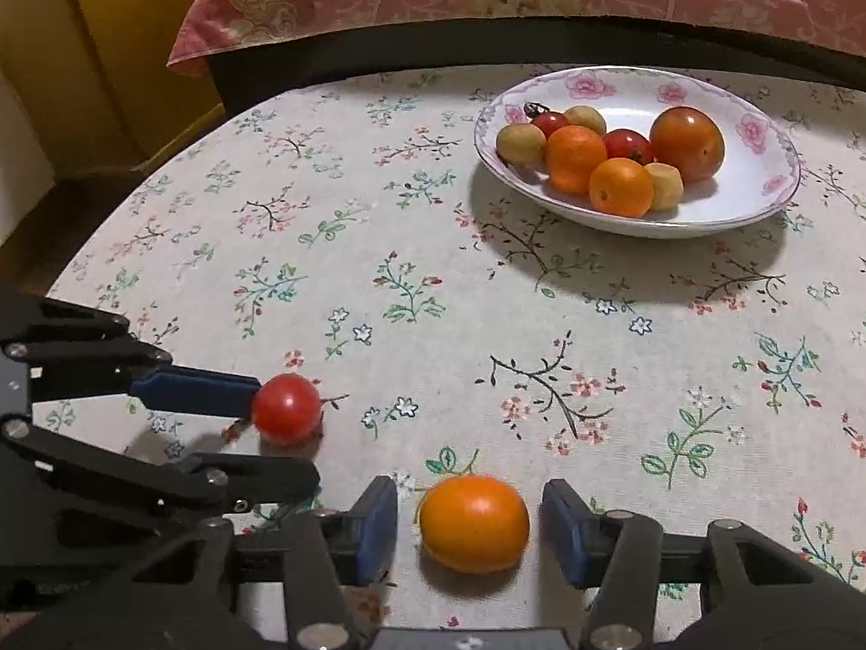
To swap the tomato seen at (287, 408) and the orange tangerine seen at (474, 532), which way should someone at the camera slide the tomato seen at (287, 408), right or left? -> right
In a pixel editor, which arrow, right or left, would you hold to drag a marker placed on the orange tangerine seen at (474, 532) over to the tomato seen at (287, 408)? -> left
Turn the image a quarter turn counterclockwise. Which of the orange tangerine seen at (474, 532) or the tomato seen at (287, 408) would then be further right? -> the orange tangerine
